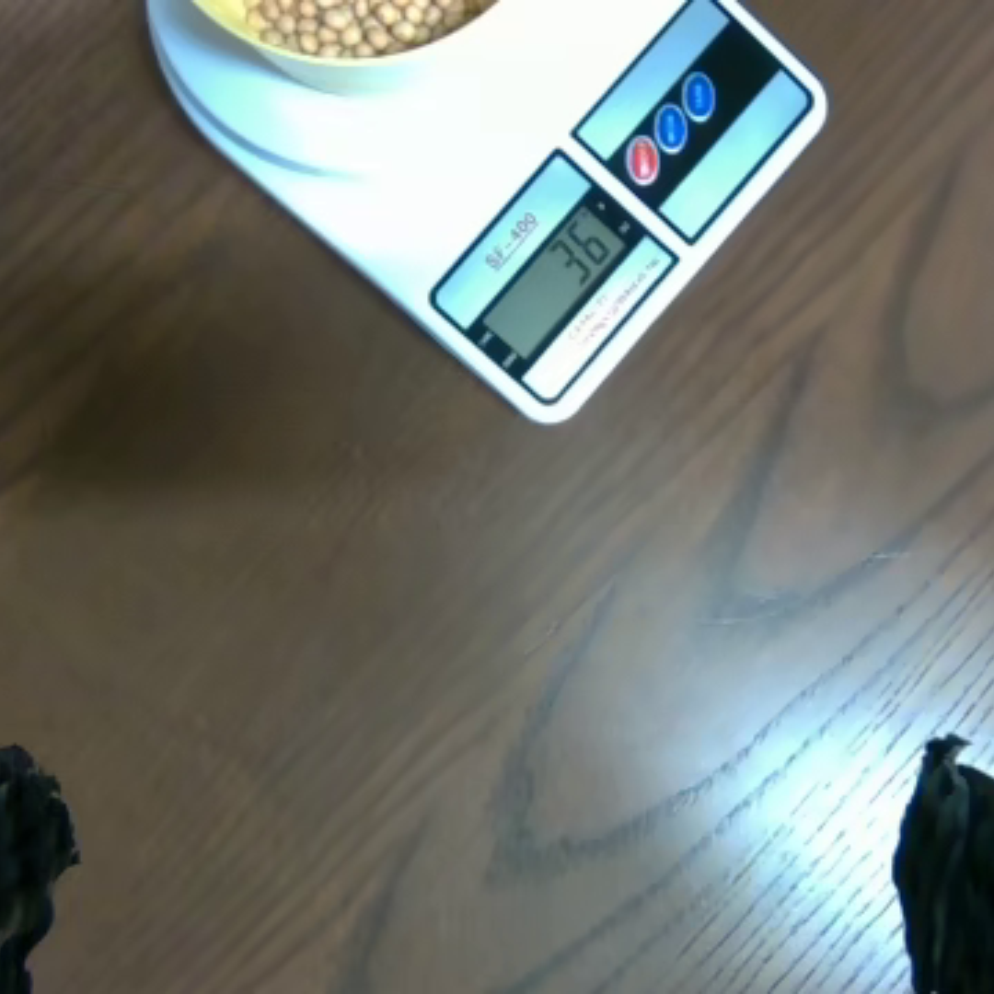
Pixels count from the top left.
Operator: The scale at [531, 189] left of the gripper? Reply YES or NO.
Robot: NO
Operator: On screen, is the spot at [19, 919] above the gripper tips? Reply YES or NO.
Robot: NO
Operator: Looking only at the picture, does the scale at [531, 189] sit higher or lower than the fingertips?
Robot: higher
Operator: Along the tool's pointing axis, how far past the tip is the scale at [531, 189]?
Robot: 0.241 metres
